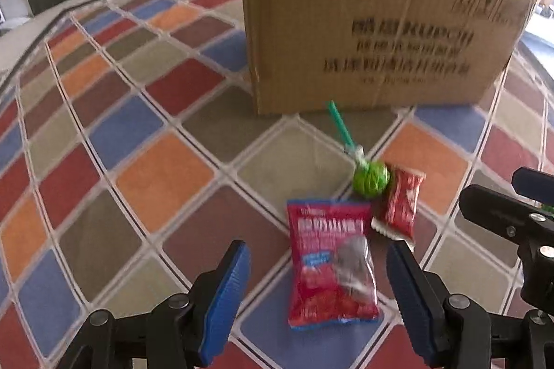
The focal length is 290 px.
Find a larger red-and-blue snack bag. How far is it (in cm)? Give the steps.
Position in the image: (331, 267)
Edge pixels: (292, 264), (369, 264)
Size in the image = 369 - 292 = 77 px
Physical size ≈ 4.6 cm
Distance = focal length × physical size / size in the image = 290 × 4.6 / 77 = 17.3 cm
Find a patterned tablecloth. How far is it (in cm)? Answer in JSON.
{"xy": [87, 154], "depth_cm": 20.3}
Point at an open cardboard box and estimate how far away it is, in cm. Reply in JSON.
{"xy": [378, 27], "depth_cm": 17.3}
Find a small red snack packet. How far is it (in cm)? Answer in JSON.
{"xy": [400, 207], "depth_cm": 18.2}
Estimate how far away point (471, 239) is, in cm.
19.2
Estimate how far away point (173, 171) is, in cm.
20.3
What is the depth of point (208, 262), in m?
0.170
